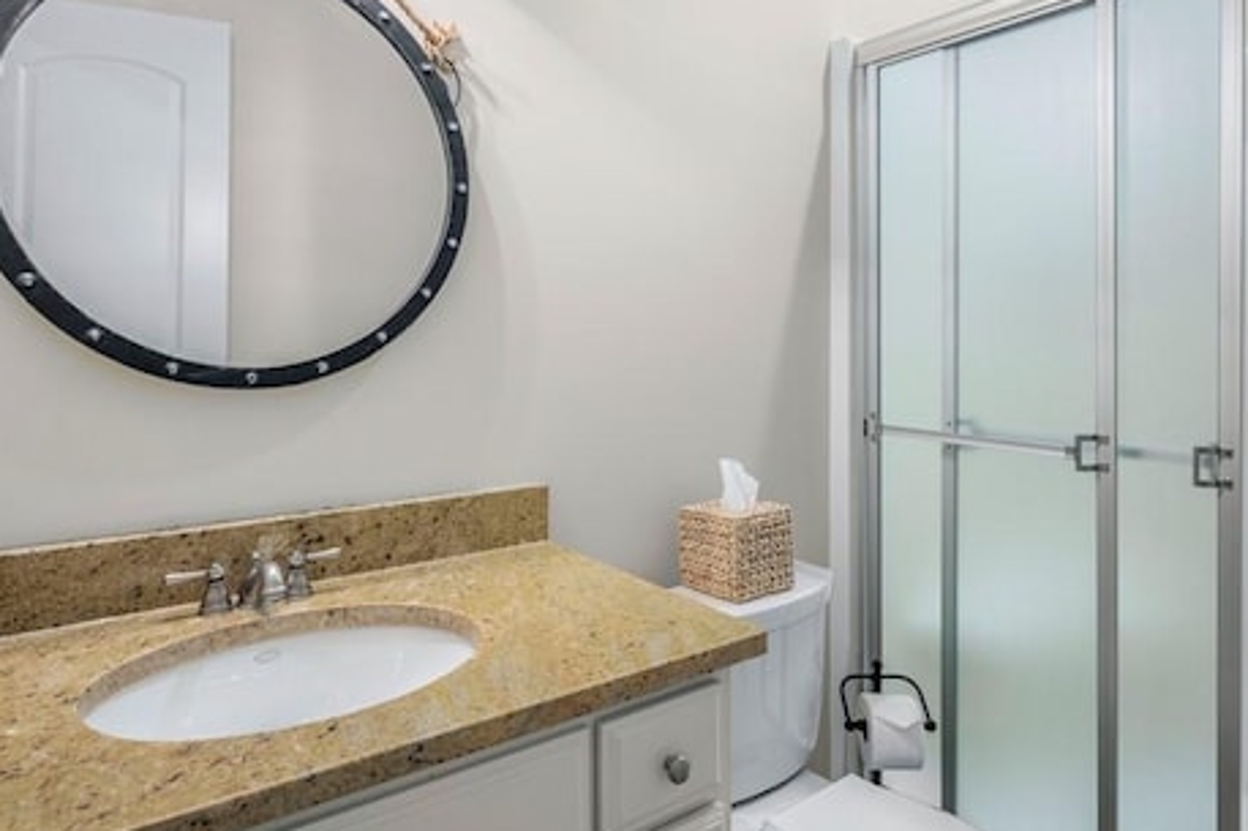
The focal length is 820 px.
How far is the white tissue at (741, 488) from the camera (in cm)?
152.9
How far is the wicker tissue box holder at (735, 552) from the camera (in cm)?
147.5
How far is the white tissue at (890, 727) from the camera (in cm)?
154.8
